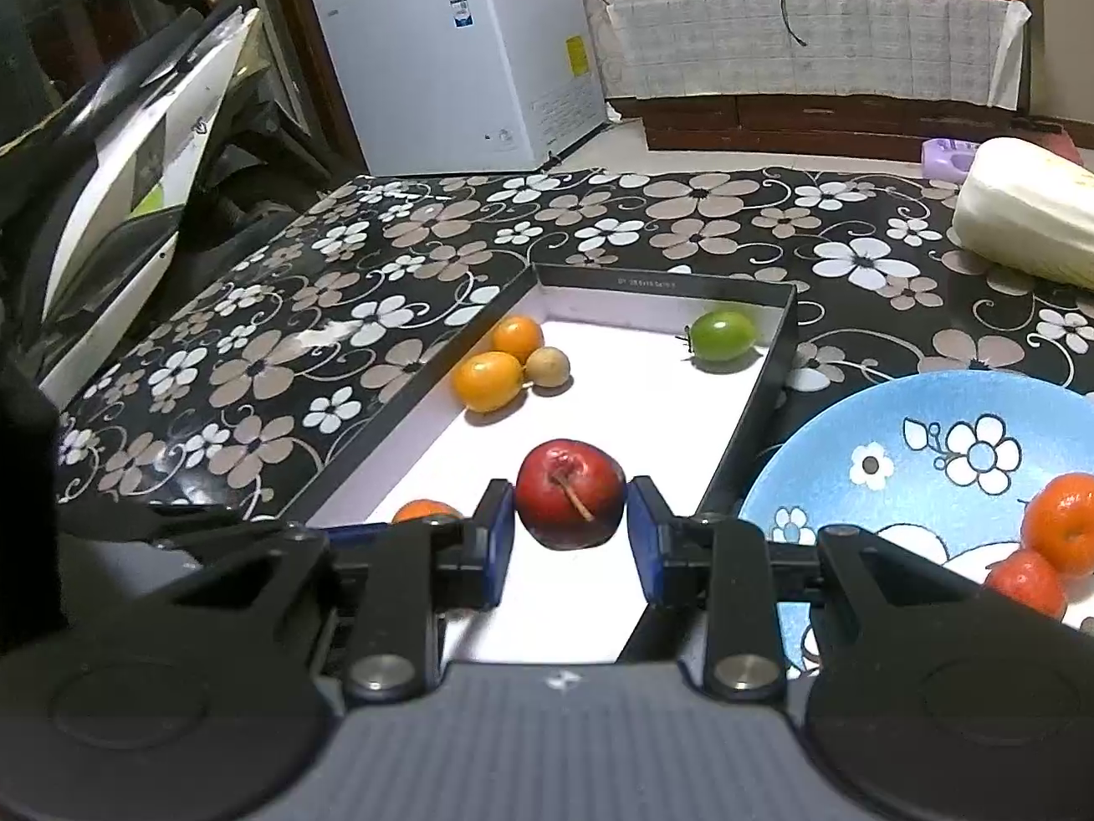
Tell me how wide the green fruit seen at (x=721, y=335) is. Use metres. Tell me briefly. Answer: About 0.039 meters.
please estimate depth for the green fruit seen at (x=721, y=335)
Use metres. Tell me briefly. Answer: Maybe 0.327 meters.
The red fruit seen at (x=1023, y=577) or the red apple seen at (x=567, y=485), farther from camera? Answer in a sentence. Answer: The red fruit is further away.
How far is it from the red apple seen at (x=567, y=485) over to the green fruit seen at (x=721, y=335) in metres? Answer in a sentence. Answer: The distance is about 0.214 meters.
